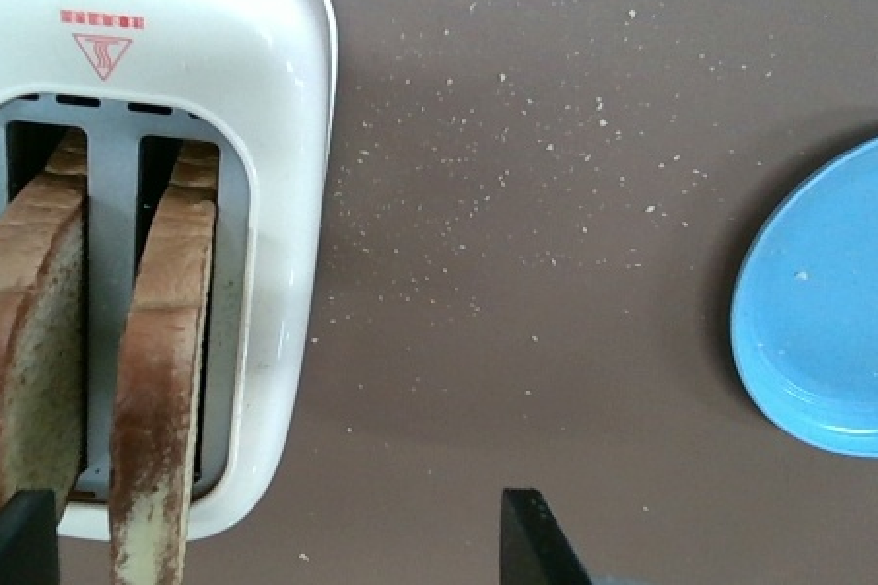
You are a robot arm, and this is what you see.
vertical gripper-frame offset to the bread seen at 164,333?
up by 3.3 centimeters
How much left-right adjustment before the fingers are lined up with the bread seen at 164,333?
left by 3.0 centimeters
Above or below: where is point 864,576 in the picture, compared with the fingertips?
below
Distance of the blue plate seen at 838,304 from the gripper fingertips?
39.1 centimeters
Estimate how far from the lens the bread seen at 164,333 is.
18.3 centimeters
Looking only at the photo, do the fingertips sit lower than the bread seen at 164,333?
yes
